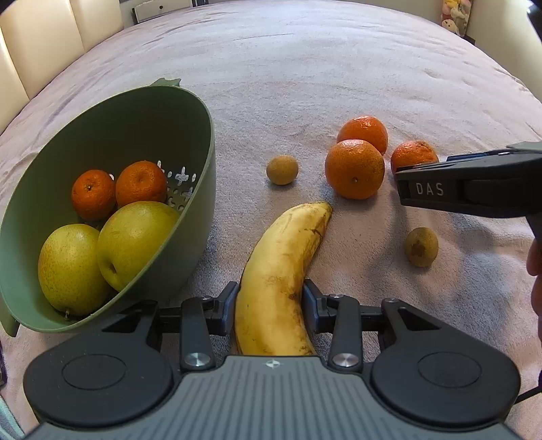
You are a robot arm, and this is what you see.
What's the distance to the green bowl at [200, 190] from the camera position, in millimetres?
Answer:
Looks like 107 mm.
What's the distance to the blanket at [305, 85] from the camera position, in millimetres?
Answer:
Looks like 300 mm.
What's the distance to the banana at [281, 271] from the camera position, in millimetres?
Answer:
Looks like 127 mm.
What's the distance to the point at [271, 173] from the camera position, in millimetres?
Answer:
Looks like 200 mm.
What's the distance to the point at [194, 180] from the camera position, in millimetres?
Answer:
Looks like 203 mm.
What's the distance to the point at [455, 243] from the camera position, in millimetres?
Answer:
Looks like 166 mm.
